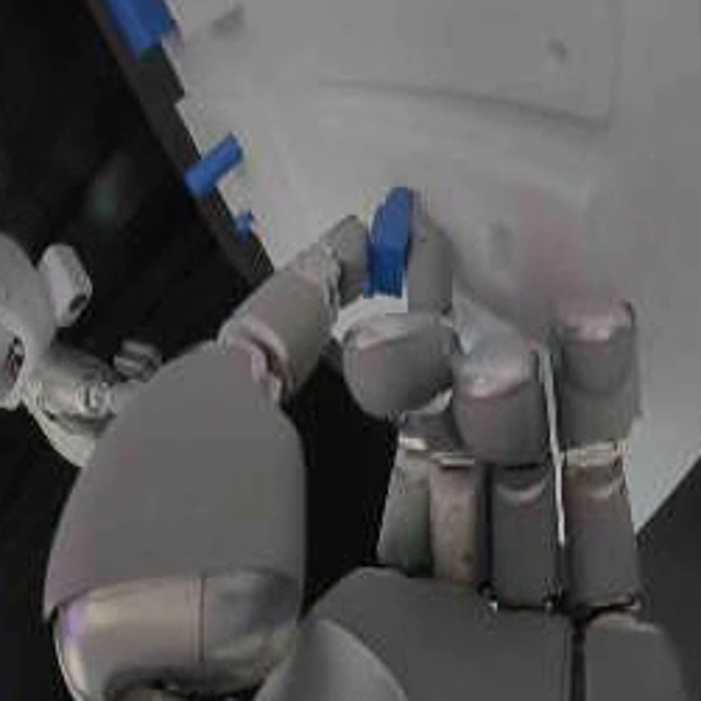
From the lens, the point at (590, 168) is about 7.2 cm away.
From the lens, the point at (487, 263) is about 11.7 cm away.
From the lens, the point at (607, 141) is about 6.5 cm away.
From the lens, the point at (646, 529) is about 13.3 cm away.
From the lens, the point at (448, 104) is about 9.3 cm away.
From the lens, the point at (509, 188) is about 9.1 cm away.
